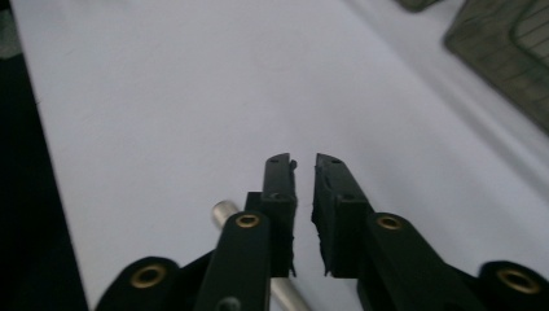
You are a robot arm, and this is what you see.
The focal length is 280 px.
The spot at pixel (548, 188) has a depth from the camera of 15.0 cm.
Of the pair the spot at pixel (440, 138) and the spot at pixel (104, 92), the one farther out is the spot at pixel (104, 92).
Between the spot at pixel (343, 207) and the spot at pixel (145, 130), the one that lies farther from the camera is the spot at pixel (145, 130).
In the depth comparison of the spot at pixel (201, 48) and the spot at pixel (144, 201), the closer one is the spot at pixel (144, 201).
